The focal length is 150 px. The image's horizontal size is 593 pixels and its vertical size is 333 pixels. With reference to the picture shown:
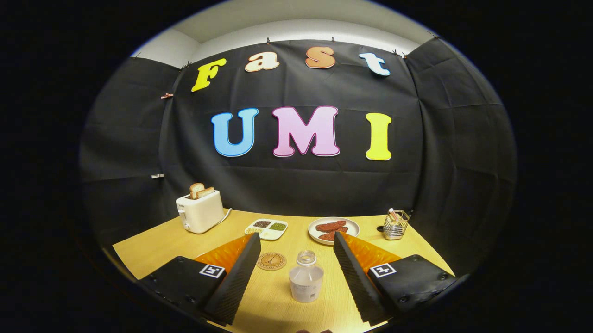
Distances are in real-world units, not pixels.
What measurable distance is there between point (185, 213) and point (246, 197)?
1.329 ft

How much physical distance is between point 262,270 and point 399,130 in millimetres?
979

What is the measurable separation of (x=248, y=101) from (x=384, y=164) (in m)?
0.882

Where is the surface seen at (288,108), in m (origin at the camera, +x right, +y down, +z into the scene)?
(-0.063, -0.400, 0.757)

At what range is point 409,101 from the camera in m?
0.685

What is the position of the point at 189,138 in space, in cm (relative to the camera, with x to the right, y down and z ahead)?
(-77.7, -27.7, 82.9)

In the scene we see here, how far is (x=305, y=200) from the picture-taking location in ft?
2.640

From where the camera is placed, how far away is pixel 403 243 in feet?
1.225

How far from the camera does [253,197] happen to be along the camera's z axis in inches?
32.64

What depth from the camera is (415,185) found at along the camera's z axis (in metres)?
0.743

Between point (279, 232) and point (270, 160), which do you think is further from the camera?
point (270, 160)

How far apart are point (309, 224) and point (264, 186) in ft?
1.133

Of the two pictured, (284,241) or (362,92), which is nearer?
(284,241)

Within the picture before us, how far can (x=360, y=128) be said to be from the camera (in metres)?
0.741

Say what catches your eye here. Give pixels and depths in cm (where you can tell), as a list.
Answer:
- small clear bottle [305, 278]
- round brown coaster [271, 260]: 34.7 cm
- wooden table [153, 250]
- wire holder [395, 225]
- white toaster [200, 212]: 49.2 cm
- white divided dish [266, 228]: 56.4 cm

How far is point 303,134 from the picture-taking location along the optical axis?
0.765 metres

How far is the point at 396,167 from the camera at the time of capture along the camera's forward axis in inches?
29.29

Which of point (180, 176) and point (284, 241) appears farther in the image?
point (180, 176)
